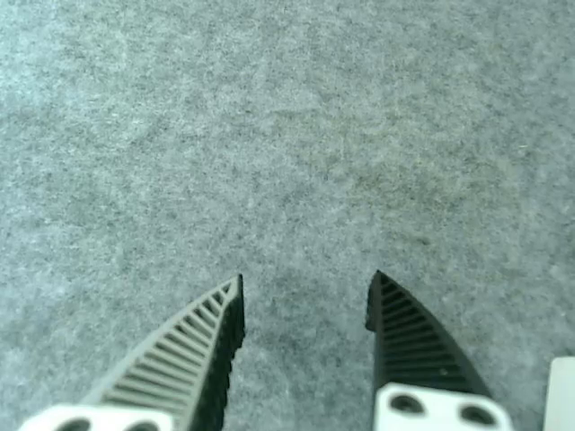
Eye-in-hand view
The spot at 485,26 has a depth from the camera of 22 cm.
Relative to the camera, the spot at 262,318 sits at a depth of 17 cm.
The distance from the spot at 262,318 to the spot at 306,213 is 5 cm.
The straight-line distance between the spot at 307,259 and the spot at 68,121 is 12 cm.
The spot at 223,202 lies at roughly 18 cm from the camera.
